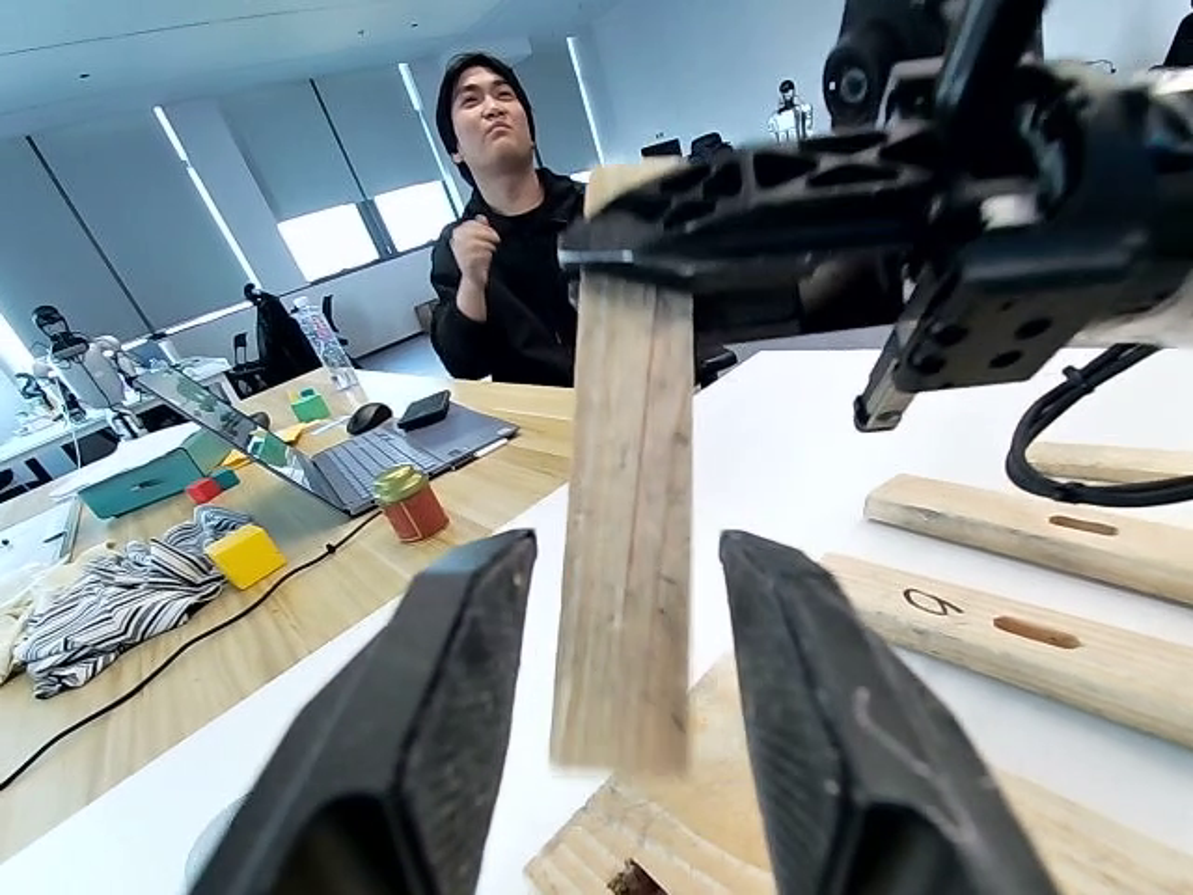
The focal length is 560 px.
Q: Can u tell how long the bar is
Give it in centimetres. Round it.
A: 10
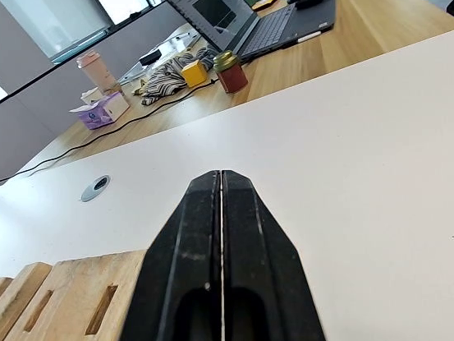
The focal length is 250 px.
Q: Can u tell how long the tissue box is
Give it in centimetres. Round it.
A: 16
